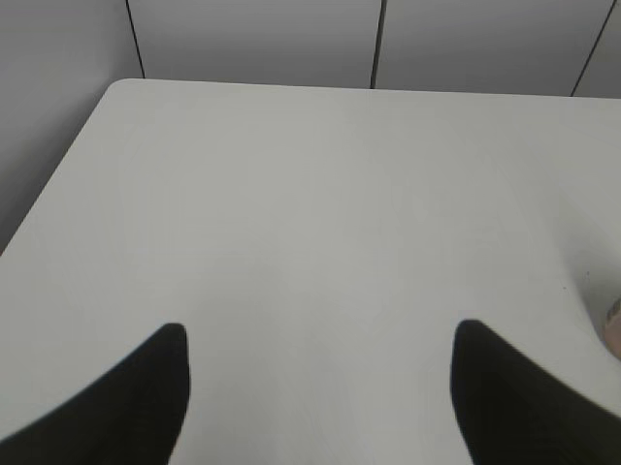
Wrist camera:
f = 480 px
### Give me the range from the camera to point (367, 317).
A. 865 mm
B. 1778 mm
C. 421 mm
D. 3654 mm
C

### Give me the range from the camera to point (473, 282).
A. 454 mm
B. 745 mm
A

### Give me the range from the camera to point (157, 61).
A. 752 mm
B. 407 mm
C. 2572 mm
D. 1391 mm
A

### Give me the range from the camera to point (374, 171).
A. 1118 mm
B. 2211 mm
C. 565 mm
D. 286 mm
C

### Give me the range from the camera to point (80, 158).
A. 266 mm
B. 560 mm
B

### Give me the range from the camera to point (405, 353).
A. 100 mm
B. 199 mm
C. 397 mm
C

